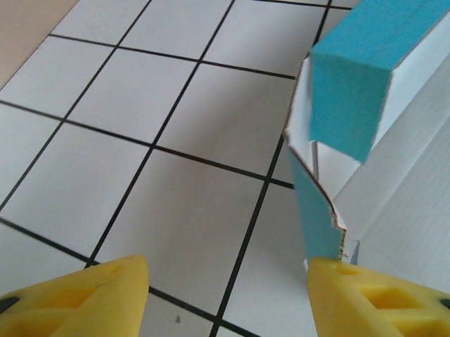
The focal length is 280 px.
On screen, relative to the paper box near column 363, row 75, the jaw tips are lower.
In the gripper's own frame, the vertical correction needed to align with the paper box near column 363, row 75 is 6.2 cm up.
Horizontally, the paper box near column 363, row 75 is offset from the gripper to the right.
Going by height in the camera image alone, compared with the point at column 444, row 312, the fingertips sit higher.
